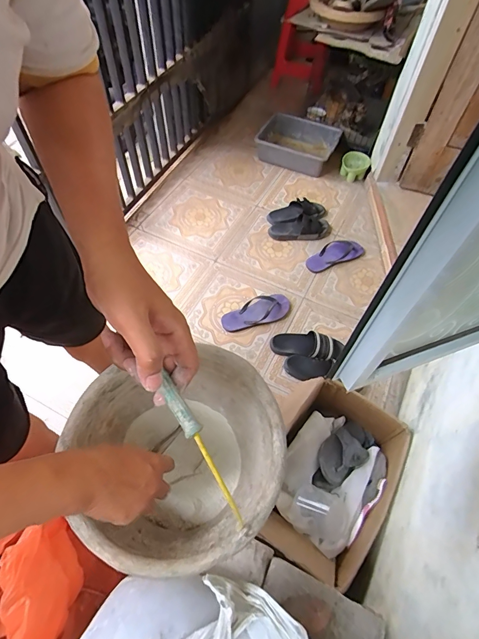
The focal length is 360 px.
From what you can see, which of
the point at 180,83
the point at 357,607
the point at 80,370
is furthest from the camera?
the point at 180,83

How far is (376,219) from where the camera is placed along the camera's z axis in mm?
1788

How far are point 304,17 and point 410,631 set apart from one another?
2.816m

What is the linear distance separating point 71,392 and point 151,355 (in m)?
1.194

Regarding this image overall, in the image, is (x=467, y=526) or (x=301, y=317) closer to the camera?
(x=467, y=526)

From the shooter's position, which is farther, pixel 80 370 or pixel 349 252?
pixel 349 252

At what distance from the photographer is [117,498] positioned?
1.224 ft

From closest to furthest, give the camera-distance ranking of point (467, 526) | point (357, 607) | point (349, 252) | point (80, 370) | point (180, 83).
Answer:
point (467, 526), point (357, 607), point (80, 370), point (349, 252), point (180, 83)

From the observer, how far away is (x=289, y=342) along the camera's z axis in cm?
131.6

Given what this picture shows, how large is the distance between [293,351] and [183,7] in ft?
5.582

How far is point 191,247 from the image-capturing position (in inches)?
64.22

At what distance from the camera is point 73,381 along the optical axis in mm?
1332

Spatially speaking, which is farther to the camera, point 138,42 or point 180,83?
point 180,83

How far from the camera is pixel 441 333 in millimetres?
532

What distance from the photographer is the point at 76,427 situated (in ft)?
1.566

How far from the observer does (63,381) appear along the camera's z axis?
4.300ft

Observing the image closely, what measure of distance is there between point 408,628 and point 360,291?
1.157 metres

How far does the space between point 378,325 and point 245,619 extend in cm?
41.5

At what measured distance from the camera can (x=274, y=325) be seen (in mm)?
1386

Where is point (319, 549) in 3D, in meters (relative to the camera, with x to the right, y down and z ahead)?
(0.198, 0.567, 0.891)

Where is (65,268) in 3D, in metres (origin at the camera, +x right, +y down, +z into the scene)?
(-0.304, -0.089, 0.629)

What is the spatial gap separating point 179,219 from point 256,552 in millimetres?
1465

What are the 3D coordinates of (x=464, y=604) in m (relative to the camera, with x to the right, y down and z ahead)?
(0.293, 0.371, 0.470)
